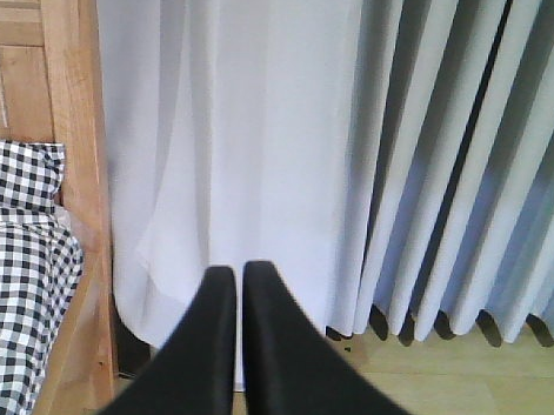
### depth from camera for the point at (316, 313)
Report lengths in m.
Somewhere near 1.134 m.

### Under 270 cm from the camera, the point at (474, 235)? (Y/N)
Y.

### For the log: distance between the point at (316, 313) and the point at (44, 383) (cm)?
The distance is about 54.7 cm.

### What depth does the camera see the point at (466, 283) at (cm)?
It's roughly 135.4 cm from the lens.

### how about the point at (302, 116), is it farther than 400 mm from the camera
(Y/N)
Y.

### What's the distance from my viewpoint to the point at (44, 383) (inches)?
Estimated at 28.5 in.

